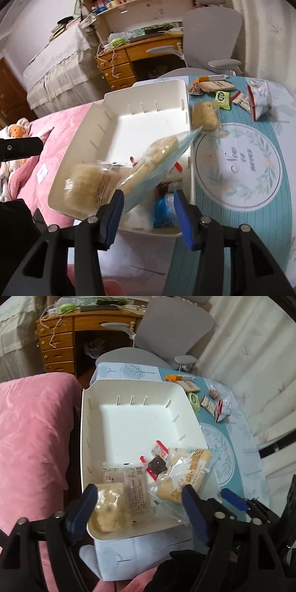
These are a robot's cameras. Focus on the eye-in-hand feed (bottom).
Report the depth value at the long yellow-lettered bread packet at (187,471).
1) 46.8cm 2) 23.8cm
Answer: 2
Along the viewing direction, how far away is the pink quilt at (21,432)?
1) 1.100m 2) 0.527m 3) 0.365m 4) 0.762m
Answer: 3
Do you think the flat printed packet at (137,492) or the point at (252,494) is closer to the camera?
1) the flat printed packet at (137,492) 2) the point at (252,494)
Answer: 1
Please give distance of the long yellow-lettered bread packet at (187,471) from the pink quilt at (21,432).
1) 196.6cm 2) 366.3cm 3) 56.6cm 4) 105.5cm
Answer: 3
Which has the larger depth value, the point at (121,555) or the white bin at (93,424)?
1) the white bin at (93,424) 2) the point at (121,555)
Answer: 1
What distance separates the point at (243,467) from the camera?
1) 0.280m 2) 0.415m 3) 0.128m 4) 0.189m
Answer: 2
